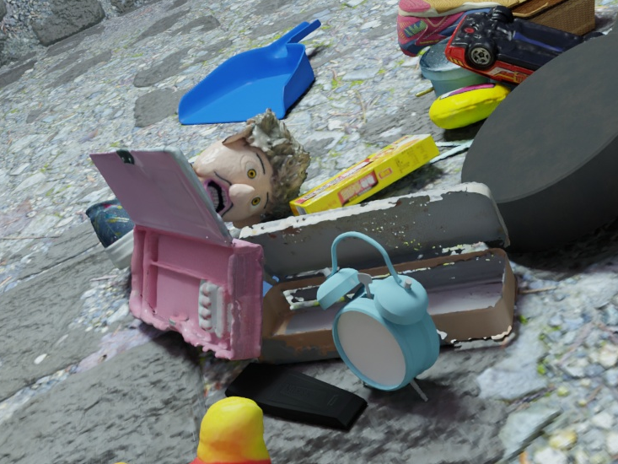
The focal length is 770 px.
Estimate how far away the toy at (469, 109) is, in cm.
84.8
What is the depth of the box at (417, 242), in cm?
60.3
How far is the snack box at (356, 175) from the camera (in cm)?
79.9
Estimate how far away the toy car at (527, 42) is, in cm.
82.9
